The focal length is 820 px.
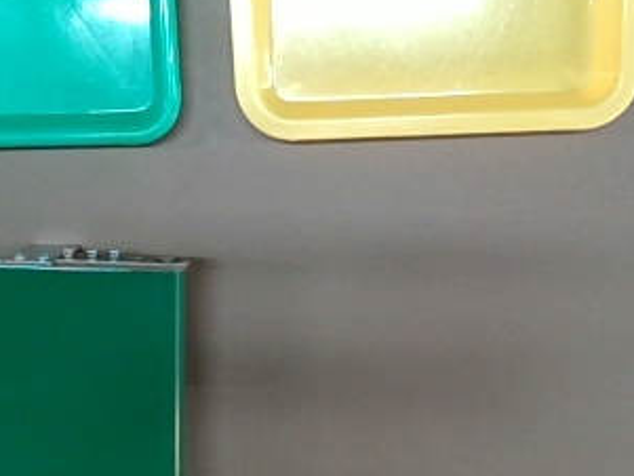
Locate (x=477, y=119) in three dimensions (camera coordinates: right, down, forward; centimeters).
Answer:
(10.6, -7.8, 54.1)

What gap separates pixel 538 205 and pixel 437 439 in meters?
0.185

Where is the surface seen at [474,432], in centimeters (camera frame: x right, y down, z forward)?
(11.6, 14.4, 59.5)

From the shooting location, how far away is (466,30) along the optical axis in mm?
552

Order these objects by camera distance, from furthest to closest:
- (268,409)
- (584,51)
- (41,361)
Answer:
(268,409) > (584,51) > (41,361)

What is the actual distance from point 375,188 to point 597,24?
0.602 feet

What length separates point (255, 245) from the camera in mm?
574

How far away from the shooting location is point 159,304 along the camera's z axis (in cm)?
51.6

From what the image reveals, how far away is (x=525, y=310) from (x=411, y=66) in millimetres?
190

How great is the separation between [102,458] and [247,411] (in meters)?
0.111

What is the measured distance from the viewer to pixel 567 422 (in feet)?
1.948

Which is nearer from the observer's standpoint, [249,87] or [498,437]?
[249,87]

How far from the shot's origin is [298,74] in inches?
21.92

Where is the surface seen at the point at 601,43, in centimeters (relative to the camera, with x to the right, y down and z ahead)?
(19.0, -13.0, 54.5)

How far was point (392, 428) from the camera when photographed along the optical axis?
0.595 meters

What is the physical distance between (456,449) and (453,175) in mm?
202

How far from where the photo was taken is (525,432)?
595 mm

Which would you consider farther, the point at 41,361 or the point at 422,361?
the point at 422,361

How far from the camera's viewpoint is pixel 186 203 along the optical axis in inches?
22.41

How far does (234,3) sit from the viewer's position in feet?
1.756

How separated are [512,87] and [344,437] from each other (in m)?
0.276

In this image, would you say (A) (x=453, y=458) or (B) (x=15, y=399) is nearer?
(B) (x=15, y=399)

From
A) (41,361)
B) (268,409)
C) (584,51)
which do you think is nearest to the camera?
(41,361)
